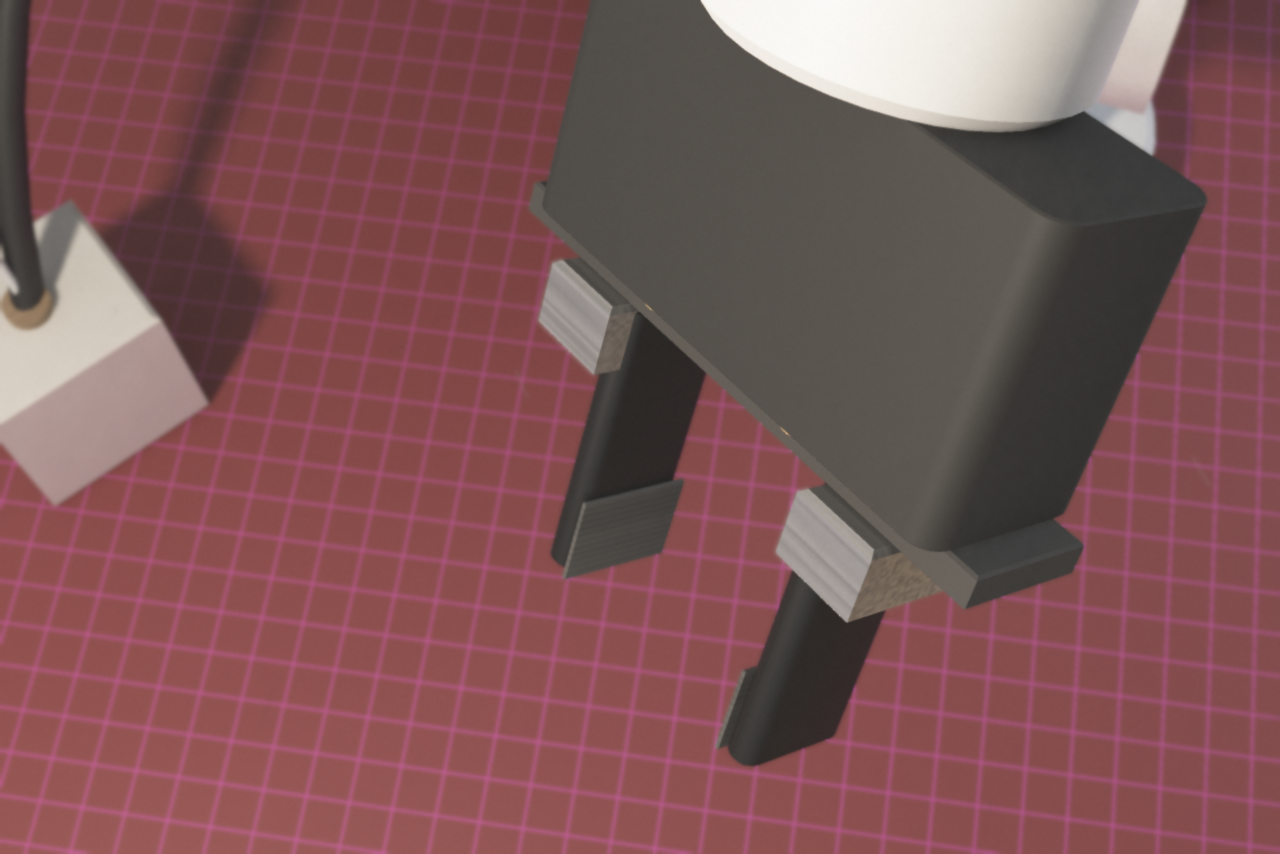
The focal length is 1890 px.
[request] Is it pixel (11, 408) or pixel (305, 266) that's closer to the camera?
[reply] Pixel (11, 408)
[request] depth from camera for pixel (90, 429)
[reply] 669 millimeters
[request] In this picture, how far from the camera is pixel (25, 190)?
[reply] 621 millimeters
